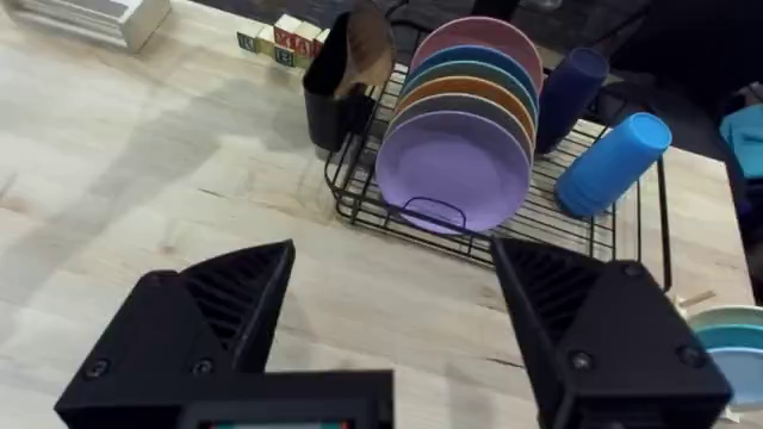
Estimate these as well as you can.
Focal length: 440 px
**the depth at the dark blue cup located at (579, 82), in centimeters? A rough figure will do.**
The camera is 53 centimeters from the dark blue cup located at (579, 82).

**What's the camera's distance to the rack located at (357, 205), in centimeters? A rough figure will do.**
It's roughly 54 centimeters from the lens.

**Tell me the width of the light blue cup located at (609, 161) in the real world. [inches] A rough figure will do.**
Approximately 3 inches.

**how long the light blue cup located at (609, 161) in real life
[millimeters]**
Somewhere around 160 millimeters.

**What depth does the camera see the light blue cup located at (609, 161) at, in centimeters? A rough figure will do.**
51 centimeters, roughly.

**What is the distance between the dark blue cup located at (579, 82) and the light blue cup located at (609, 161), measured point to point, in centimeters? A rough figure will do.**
I get 10 centimeters.

